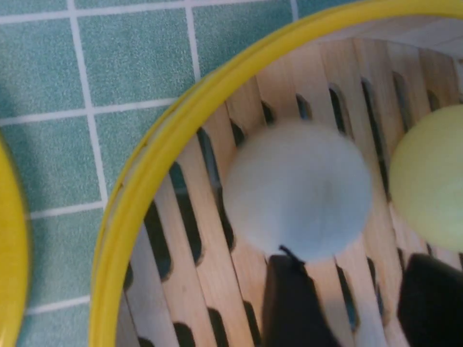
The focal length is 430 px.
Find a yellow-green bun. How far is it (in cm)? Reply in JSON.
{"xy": [439, 160], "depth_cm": 15.5}
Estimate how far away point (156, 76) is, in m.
0.193
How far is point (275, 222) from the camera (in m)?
0.158
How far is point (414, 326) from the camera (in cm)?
10.6
